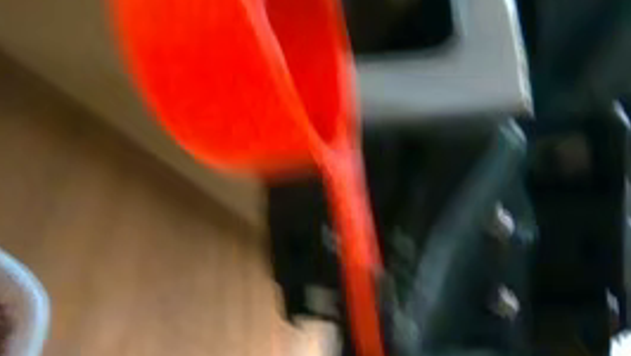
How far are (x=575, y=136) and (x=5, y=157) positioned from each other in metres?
0.622

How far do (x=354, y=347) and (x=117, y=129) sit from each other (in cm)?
81.0

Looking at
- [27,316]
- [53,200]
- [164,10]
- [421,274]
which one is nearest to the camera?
[164,10]

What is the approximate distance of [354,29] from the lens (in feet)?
0.690

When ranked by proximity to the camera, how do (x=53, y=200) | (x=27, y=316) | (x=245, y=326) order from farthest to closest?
1. (x=245, y=326)
2. (x=53, y=200)
3. (x=27, y=316)

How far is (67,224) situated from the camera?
712 millimetres

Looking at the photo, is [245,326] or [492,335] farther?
[245,326]

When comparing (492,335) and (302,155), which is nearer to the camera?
(302,155)

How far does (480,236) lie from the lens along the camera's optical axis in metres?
0.191

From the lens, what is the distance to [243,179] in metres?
0.963

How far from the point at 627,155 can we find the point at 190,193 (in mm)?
764

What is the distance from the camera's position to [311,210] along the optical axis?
0.242 meters

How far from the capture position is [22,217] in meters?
0.671

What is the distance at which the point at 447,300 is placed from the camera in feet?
0.603

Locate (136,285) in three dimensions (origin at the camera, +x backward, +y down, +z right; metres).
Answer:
(-0.722, 0.103, -0.172)

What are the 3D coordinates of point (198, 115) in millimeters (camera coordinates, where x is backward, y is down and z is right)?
(-135, -11, -21)

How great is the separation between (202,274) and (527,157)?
0.640 metres

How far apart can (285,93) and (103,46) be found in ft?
2.583

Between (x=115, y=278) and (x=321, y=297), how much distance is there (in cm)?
50.0

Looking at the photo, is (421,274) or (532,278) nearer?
(421,274)

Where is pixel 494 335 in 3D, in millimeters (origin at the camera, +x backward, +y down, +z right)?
(-195, 39, 44)

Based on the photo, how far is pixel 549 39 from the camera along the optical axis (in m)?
0.267

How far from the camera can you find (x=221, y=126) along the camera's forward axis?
0.448ft
